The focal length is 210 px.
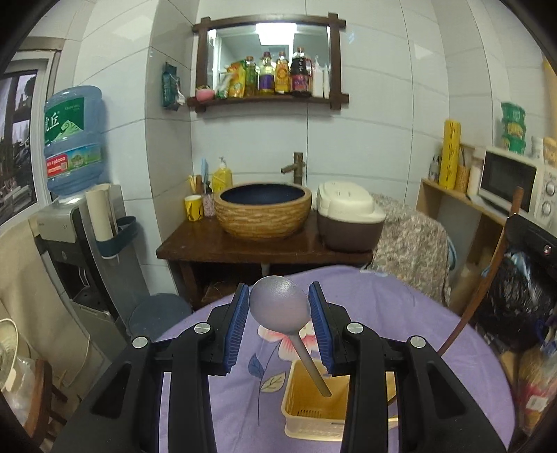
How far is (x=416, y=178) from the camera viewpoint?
1.021m

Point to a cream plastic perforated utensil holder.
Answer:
[306, 415]

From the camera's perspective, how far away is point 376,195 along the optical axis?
3.247 ft

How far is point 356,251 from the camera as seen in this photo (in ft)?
2.234

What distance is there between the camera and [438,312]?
0.394 m

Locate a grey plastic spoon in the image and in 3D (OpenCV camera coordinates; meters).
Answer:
(279, 309), at (0.000, 0.042, 0.113)

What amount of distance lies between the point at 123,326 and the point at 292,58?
1.349 meters

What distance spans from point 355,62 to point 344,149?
489mm

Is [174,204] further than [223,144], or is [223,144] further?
[223,144]

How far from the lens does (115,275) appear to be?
0.625 m

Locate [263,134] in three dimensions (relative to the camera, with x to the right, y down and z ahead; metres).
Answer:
(-0.078, -0.478, 0.953)

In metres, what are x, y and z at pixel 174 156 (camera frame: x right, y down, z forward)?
(-0.457, -0.336, 0.806)

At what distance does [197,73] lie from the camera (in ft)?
2.562

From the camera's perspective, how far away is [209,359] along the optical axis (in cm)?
6.2

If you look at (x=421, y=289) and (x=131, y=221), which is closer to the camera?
(x=131, y=221)

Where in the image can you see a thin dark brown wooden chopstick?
(492, 271)

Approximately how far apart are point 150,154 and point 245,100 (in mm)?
478

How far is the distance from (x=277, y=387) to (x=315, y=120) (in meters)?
1.032

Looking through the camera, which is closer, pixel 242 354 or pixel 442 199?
pixel 242 354

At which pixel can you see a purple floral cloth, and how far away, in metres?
[400, 303], 0.441 metres

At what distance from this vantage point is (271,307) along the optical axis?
0.114 m
